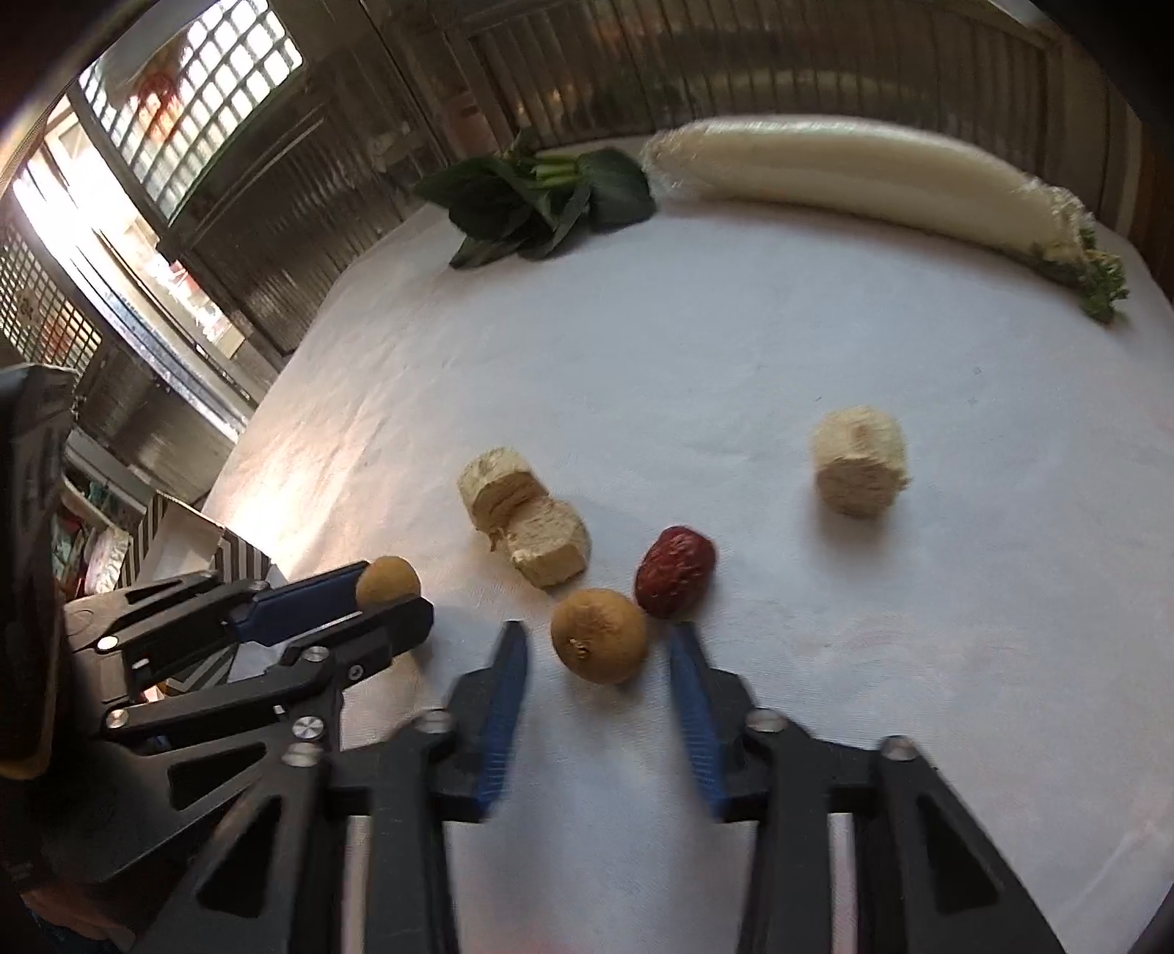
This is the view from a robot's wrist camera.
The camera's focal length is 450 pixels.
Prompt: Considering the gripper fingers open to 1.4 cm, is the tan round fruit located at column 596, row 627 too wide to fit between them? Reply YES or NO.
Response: YES

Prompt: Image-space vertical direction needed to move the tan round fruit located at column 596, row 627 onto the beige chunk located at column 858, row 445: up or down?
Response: up

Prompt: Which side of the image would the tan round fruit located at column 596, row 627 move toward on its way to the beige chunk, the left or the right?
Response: right

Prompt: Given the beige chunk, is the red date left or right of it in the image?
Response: left

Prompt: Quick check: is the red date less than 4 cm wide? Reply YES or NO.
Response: YES

